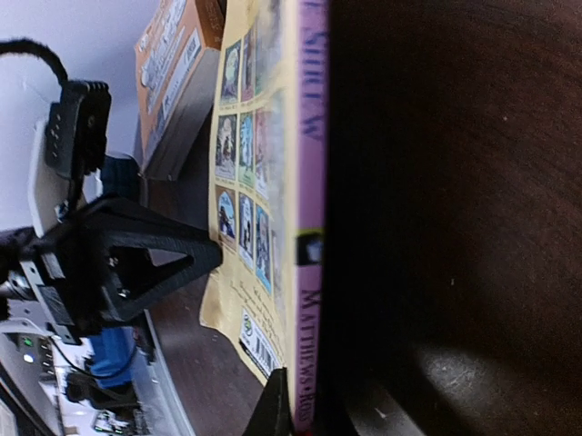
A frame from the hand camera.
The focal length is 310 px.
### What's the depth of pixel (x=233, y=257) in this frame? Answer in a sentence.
The depth is 6.0 inches.

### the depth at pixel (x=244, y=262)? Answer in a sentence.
It's about 5.6 inches away.

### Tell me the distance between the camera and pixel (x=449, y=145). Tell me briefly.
Roughly 2.9 inches from the viewpoint.

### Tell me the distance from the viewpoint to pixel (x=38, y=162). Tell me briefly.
Around 5.0 inches.

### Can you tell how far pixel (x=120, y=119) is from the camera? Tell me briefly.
Close to 18.0 inches.

